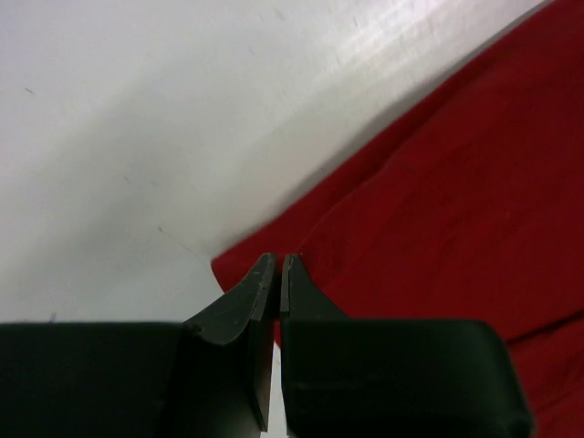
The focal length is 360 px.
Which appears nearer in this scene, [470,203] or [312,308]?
[312,308]

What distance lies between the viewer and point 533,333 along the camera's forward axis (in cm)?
24.1

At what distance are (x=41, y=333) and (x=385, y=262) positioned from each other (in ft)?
0.646

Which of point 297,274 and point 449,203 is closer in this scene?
point 297,274

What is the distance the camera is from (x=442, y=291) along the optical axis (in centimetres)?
22.3

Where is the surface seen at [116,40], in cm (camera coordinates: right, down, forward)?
(-8.5, -8.8, 16.7)

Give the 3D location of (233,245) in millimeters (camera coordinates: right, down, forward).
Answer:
(-35, 11, 203)

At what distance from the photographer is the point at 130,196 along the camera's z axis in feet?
0.624

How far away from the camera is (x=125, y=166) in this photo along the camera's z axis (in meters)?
0.185

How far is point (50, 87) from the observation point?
0.561 feet

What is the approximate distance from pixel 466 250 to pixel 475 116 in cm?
7.9

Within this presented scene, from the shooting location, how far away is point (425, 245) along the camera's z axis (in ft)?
0.699

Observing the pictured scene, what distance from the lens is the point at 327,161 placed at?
191mm

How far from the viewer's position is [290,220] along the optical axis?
19.9cm

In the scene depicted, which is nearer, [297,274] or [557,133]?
[297,274]

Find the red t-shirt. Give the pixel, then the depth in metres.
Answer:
(438, 201), 0.205 metres

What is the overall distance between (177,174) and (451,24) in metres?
0.158

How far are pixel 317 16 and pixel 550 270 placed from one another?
208mm
